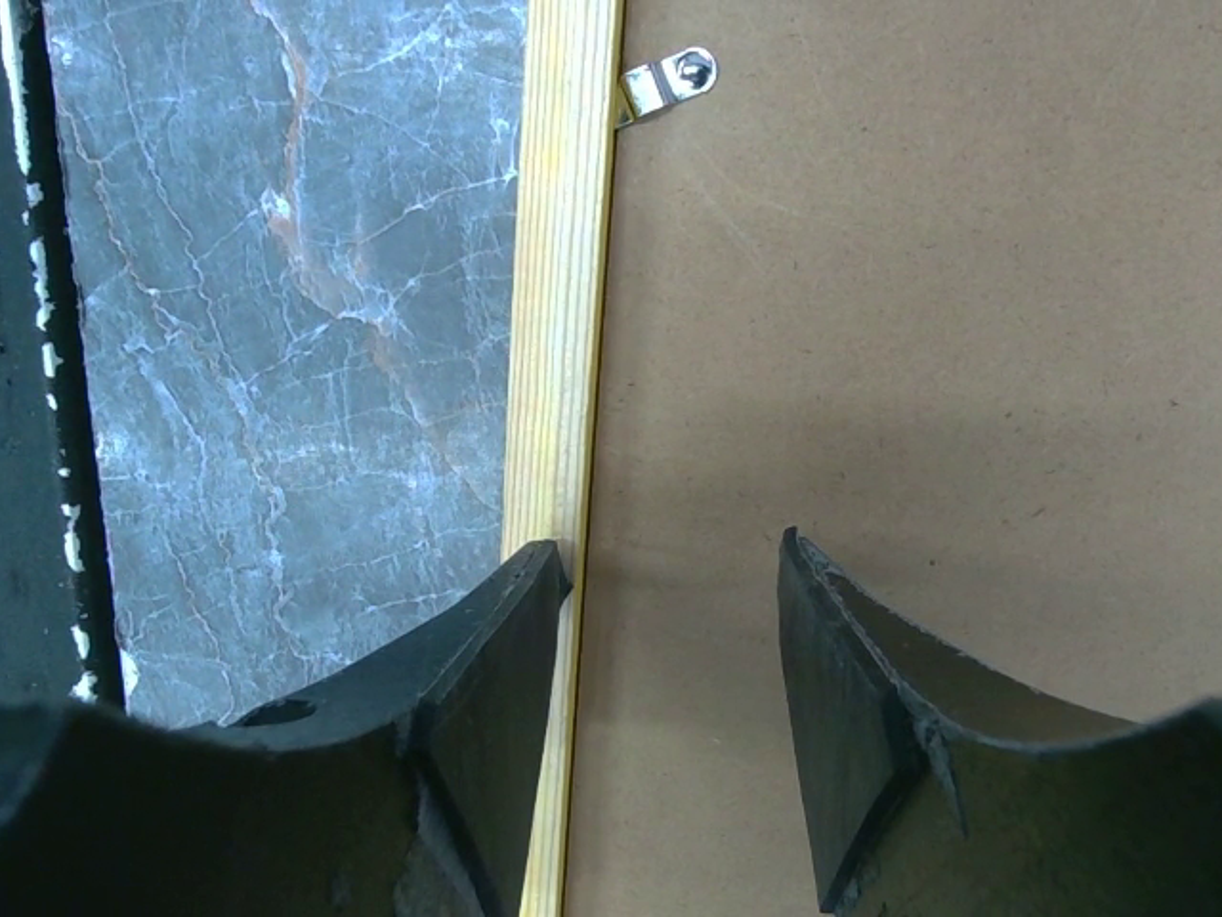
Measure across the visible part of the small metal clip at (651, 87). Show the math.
Real size ~ 1.9 cm
Edge pixels: (617, 103), (715, 60)
Size in pixels = sqrt((715 - 617)**2 + (103 - 60)**2) = 107 px
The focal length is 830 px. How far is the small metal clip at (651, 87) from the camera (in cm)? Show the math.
Distance from the camera = focal length * real size / size in pixels = 830 * 1.9 / 107 = 14.7 cm
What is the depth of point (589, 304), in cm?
14.7
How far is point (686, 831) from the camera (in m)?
0.18
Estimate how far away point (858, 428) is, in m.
0.16
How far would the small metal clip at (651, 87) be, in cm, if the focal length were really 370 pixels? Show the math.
Distance from the camera = focal length * real size / size in pixels = 370 * 1.9 / 107 = 6.6 cm
